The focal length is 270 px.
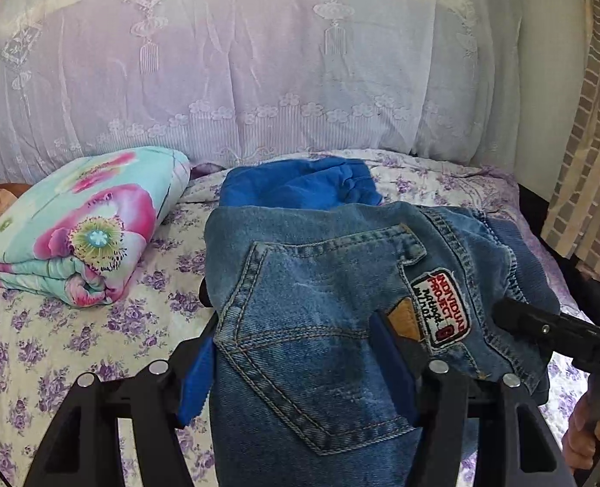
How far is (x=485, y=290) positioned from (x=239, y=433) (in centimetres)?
14.8

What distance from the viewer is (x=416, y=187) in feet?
1.945

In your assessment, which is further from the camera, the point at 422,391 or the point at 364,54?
the point at 364,54

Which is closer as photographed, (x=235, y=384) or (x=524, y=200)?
(x=235, y=384)

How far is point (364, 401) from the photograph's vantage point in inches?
3.78

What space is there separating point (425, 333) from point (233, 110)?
62.2 cm

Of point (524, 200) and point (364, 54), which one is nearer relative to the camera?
point (364, 54)

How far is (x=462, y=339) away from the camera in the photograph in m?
0.115

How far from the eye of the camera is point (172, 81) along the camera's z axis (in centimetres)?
49.3

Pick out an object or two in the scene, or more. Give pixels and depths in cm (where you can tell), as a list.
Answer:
- folded floral blanket (82, 232): 27.8 cm
- lace-covered headboard (238, 72)
- checked curtain (597, 146)

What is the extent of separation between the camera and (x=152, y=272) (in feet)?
1.265

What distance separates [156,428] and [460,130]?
33.00 inches

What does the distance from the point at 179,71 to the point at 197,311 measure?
0.540 m

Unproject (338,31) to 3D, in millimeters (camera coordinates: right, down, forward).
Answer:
(89, -496, 473)

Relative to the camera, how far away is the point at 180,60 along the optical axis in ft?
1.541

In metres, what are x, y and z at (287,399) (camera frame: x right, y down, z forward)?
(-0.005, 0.062, 0.093)

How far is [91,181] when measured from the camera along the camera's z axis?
1.314 ft

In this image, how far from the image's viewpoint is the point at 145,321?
305 millimetres
